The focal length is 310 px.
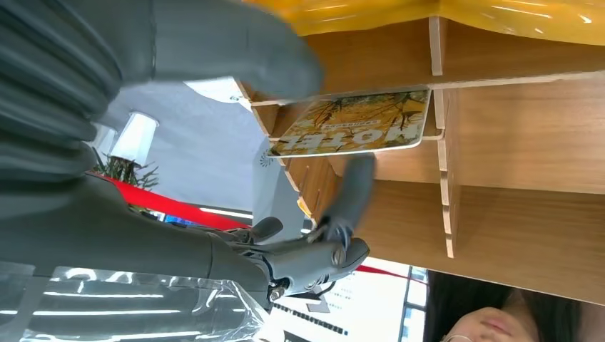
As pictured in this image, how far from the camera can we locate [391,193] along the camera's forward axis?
243 millimetres

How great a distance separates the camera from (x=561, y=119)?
0.505ft

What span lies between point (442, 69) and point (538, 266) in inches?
5.41

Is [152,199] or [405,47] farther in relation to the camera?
[152,199]

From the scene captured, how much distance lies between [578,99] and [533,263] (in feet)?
0.312

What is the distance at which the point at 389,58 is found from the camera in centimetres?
14.0

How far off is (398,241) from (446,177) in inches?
3.32

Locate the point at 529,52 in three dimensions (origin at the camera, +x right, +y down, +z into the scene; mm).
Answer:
(81, -44, 108)

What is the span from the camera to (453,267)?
19.9 centimetres

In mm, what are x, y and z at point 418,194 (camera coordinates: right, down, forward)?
(88, 15, 232)

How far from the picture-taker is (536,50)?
107mm

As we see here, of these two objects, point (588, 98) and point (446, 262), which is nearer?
point (588, 98)

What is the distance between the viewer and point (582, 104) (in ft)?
0.475

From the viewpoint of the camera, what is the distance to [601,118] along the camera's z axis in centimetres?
14.6

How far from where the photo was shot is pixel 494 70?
0.112 metres

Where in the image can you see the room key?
(357, 123)

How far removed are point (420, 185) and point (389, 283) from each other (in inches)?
191.51

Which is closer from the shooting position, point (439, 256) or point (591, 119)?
point (591, 119)
